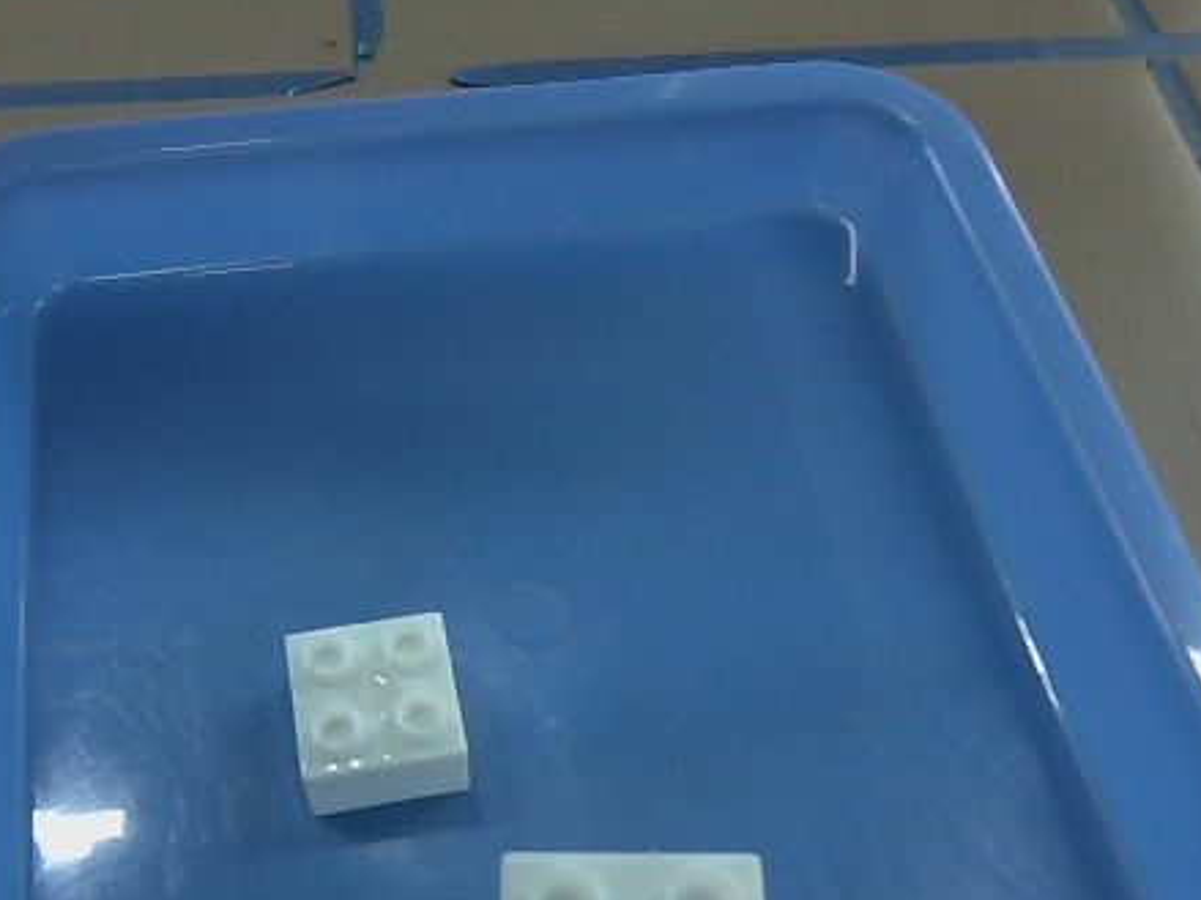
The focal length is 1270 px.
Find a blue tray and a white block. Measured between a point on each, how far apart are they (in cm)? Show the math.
Blue tray: pixel (688, 384), depth ≈ 28.6 cm
White block: pixel (373, 685), depth ≈ 22.3 cm
Difference across the image ≈ 9.0 cm
Depth difference = 28.6 - 22.3 = 6.3 cm
Straight-line distance = √(difference across the image² + depth difference²) = √(9.0² + 6.3²) = 11.0 cm
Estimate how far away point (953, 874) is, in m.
0.232
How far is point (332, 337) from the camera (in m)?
0.288
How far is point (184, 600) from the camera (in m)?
0.252
